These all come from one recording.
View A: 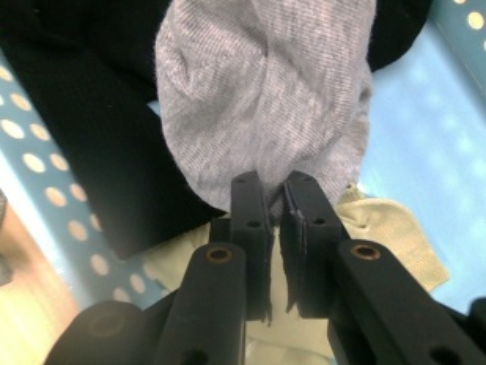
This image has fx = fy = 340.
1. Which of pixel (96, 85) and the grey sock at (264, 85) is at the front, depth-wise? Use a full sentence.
Comparing pixel (96, 85) and the grey sock at (264, 85), the smaller distance from the camera belongs to the grey sock at (264, 85).
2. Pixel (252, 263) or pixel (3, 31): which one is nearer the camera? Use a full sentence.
Comparing how far pixel (252, 263) and pixel (3, 31) are from the camera, the nearer is pixel (252, 263).
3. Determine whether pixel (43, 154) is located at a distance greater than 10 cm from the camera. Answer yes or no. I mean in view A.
yes
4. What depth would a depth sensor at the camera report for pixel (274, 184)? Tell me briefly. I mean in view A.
Pixel (274, 184) appears at a camera distance of 11.5 cm.
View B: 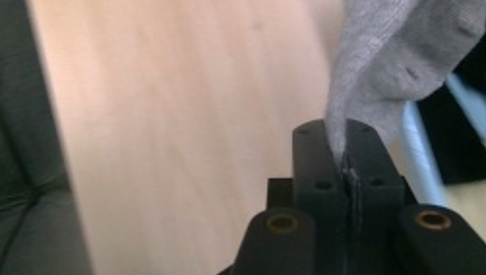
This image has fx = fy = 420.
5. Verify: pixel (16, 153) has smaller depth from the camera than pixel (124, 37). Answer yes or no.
no
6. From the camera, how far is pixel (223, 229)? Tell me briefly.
Pixel (223, 229) lies at roughly 27.6 cm from the camera.
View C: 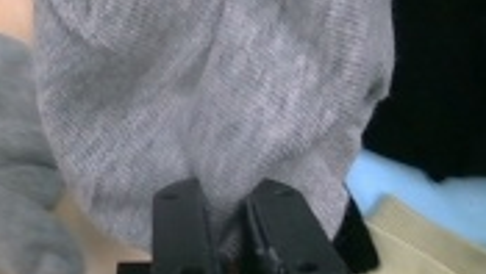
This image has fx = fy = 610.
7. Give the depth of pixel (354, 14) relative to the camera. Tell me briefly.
Along the camera's viewing axis, pixel (354, 14) is 10.2 cm out.
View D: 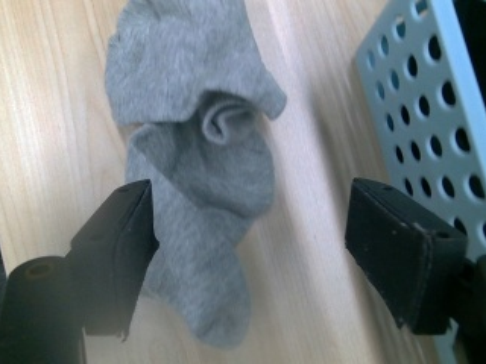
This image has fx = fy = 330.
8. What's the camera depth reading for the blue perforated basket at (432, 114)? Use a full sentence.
In camera coordinates, the blue perforated basket at (432, 114) has a depth of 11.8 cm.
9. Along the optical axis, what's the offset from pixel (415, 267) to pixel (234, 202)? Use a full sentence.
Seen from the camera, pixel (234, 202) lies further off than pixel (415, 267) by about 9.6 cm.
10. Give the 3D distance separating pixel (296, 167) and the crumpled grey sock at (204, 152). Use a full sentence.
The actual distance between pixel (296, 167) and the crumpled grey sock at (204, 152) is close to 4.9 cm.
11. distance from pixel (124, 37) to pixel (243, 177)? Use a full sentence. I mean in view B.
The direct distance between pixel (124, 37) and pixel (243, 177) works out to 12.6 cm.
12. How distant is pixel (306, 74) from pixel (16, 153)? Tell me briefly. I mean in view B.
Between pixel (16, 153) and pixel (306, 74), the distance is 29.2 cm.
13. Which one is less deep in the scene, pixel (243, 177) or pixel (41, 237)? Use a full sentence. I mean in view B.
Comparing pixel (243, 177) with pixel (41, 237), the nearer to the camera is pixel (243, 177).
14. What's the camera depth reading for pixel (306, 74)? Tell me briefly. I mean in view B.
The distance between the lens and pixel (306, 74) is 27.2 cm.
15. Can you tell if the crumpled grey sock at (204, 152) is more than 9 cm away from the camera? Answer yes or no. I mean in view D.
yes
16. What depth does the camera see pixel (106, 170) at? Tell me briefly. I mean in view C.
Pixel (106, 170) sits 12.3 cm from the camera.
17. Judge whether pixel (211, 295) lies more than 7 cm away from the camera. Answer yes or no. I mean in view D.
yes
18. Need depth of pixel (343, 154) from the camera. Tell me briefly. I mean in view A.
Looking through the camera, pixel (343, 154) is about 12.8 cm away.
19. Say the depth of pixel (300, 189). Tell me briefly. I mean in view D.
The depth of pixel (300, 189) is 17.6 cm.
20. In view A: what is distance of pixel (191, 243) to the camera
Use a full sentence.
Relative to the camera, pixel (191, 243) sits at a depth of 17.6 cm.
